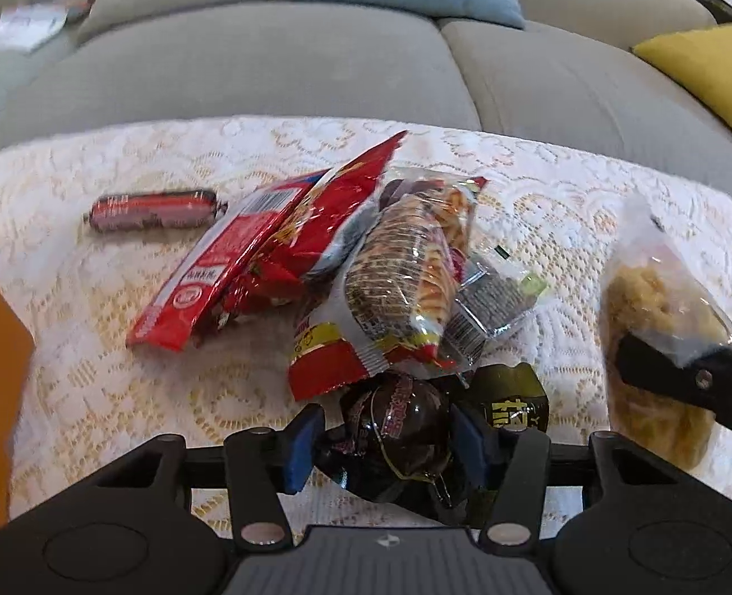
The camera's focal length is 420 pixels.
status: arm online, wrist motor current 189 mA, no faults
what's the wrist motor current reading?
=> The wrist motor current is 189 mA.
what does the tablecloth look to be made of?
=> lace-like fabric
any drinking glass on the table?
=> no, none visible
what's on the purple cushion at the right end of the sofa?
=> that cushion is yellow, nothing on it
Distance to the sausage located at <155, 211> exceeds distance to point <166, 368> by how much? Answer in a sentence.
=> My estimate is 4.4 centimetres.
